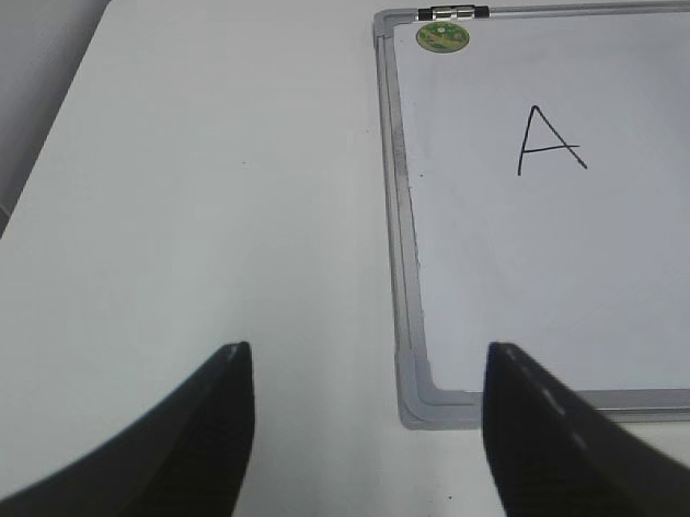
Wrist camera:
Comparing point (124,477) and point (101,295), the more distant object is point (101,295).
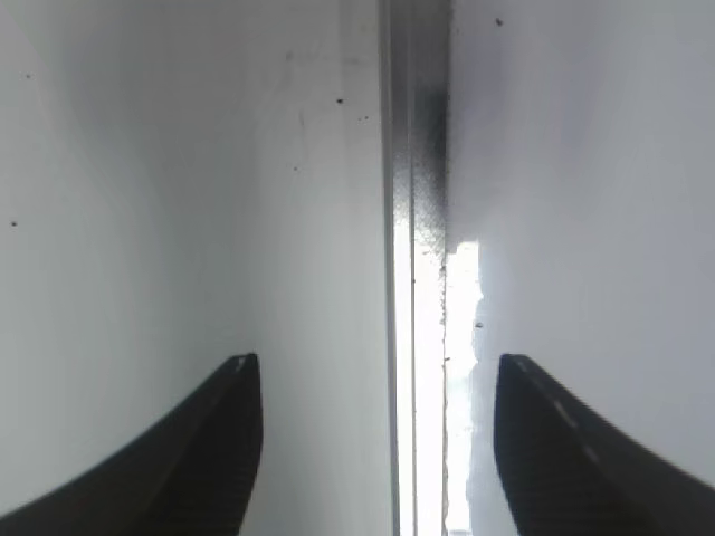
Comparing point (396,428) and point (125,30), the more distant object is point (396,428).
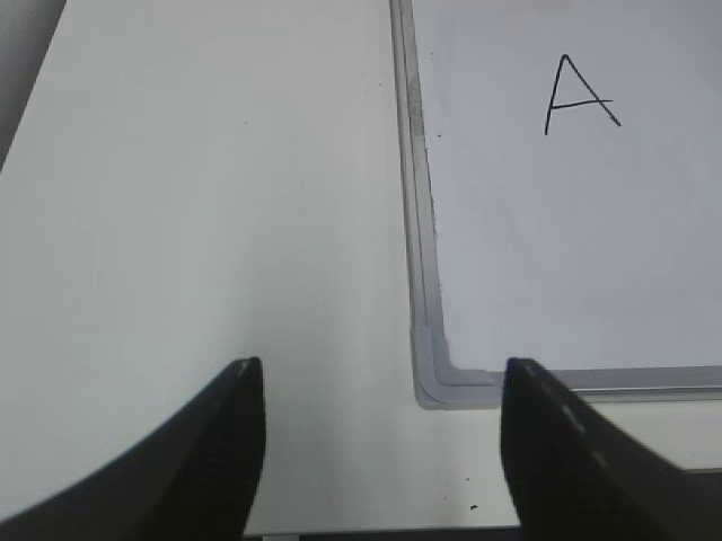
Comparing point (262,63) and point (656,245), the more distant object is point (262,63).
